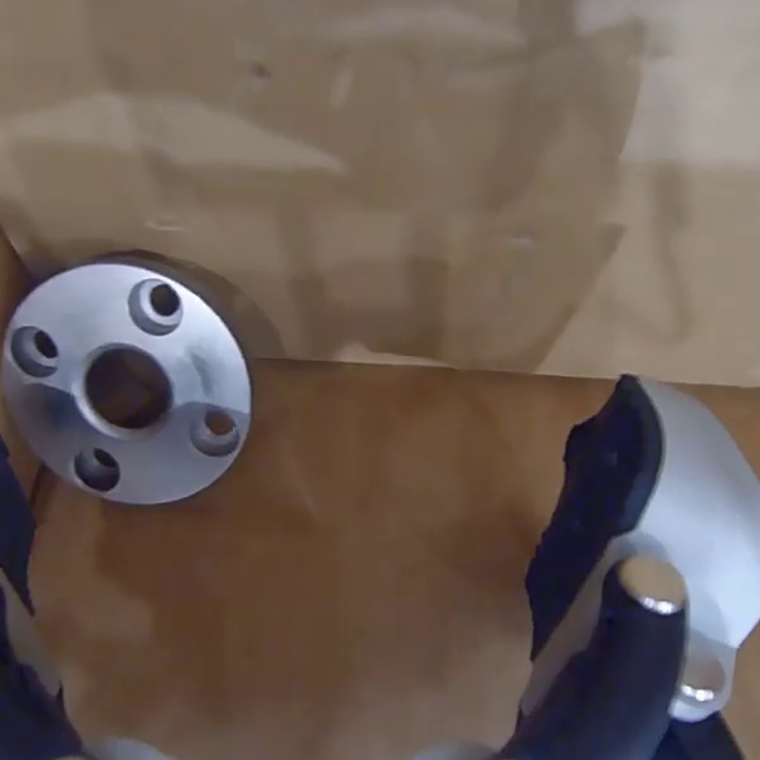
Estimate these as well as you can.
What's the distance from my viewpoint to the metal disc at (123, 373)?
0.147 m
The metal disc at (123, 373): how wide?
0.059 m
